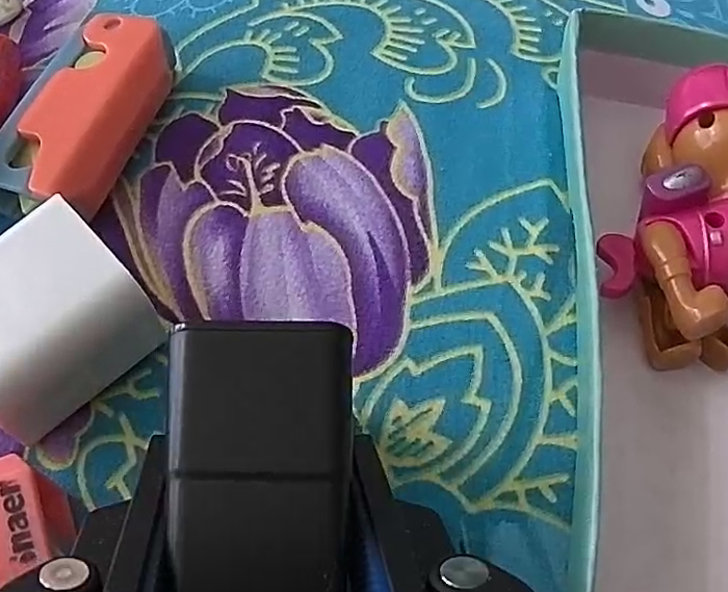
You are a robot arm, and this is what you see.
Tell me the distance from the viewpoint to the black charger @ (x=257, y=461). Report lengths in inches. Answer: 3.4
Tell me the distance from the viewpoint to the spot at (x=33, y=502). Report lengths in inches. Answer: 3.9
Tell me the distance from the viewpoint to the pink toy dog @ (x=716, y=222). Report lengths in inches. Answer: 5.1
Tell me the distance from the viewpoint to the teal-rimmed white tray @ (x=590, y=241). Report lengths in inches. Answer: 4.7
